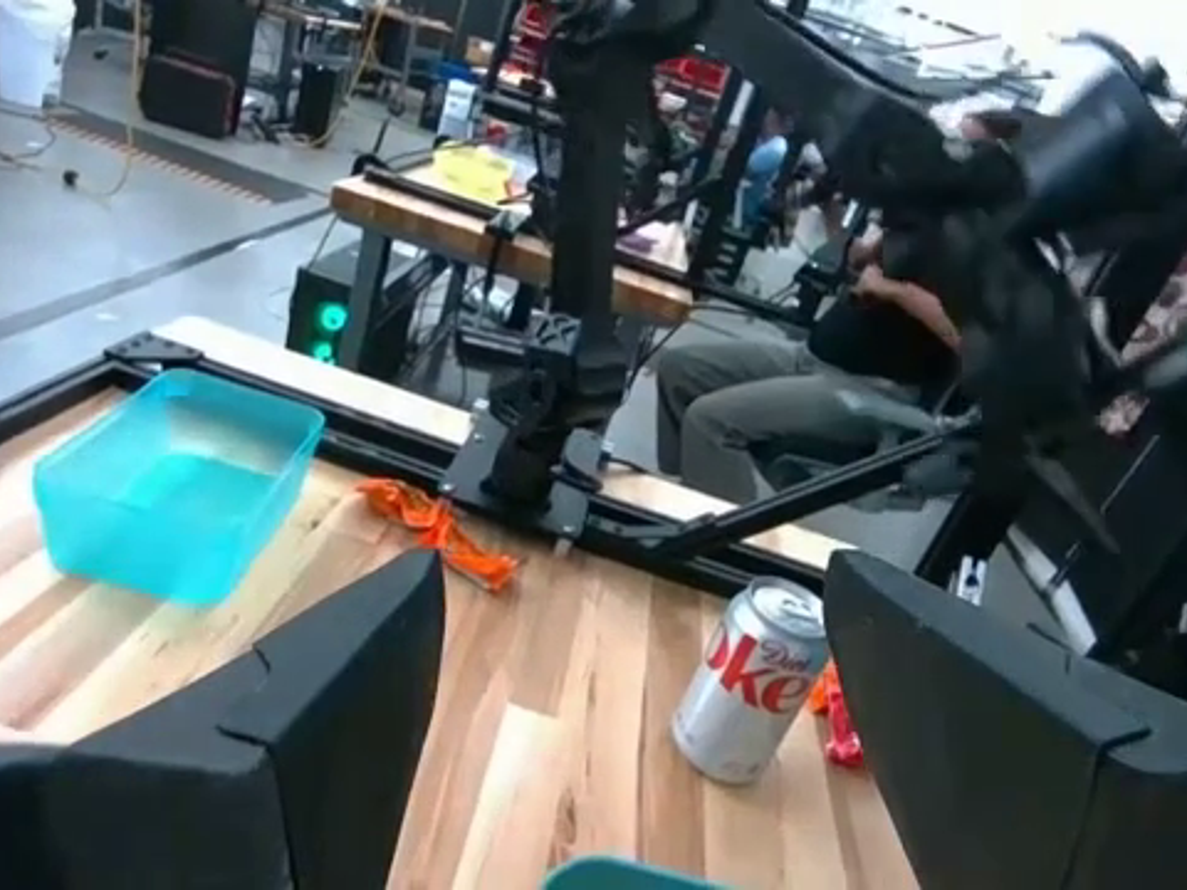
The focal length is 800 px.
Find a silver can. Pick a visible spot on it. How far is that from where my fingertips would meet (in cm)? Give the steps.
Where the fingertips would meet: at (645, 592), depth ~ 11.0 cm
Silver can: at (767, 653), depth ~ 46.2 cm
Forward = object depth - fingertip depth = 46.2 - 11.0 = 35.2 cm
Right of the fingertips ~ 10.3 cm
Down from the fingertips ~ 9.7 cm
Total distance = sqrt(forward**2 + right**2 + down**2) = sqrt(35.2**2 + 10.3**2 + 9.7**2) = 37.9 cm
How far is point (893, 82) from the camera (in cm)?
45.9
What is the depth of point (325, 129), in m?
5.608
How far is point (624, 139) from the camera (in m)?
0.597
